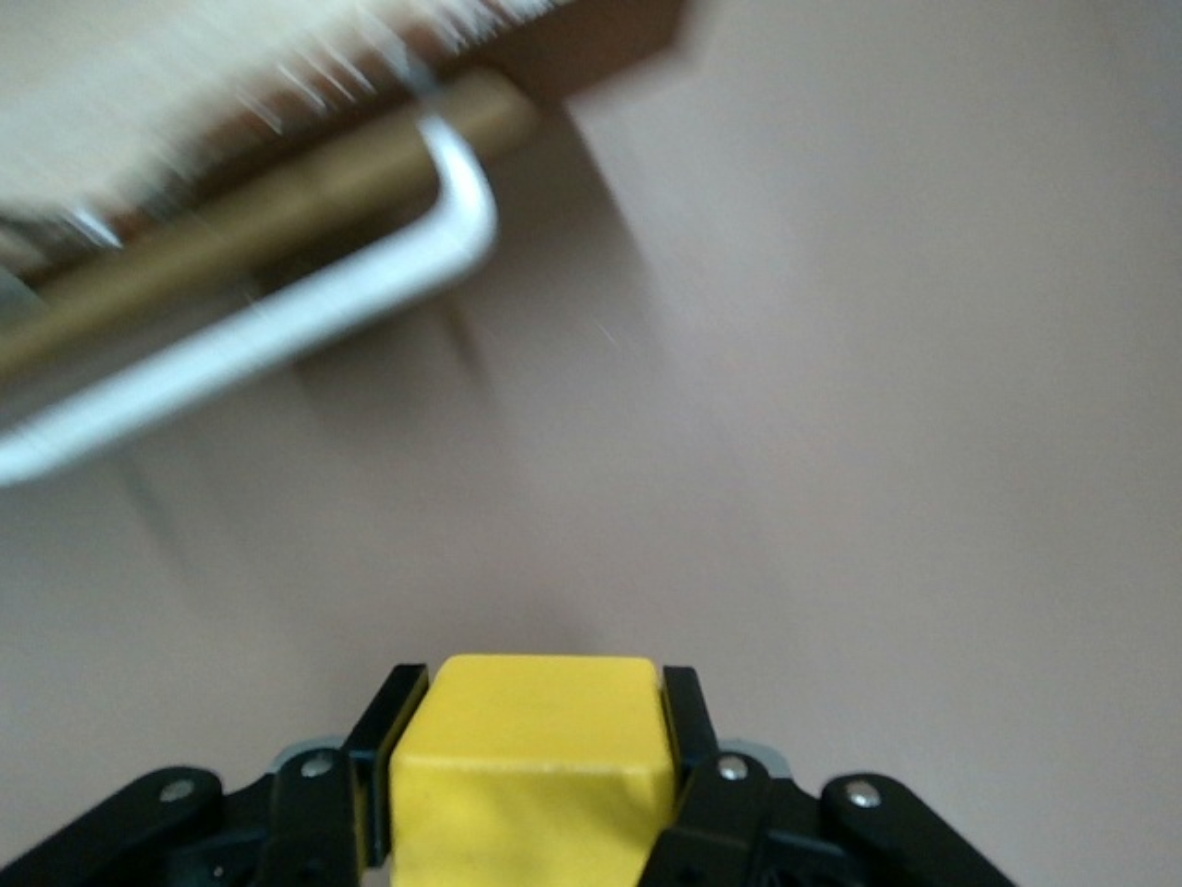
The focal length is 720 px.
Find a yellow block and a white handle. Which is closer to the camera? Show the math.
Yellow block: pixel (530, 765), depth: about 12.5 cm
White handle: pixel (446, 244), depth: about 19.0 cm
Compare the depths: 12.5 < 19.0
Closer: yellow block
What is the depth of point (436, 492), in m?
0.34
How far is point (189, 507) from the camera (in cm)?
33.7
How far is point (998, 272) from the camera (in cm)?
34.1
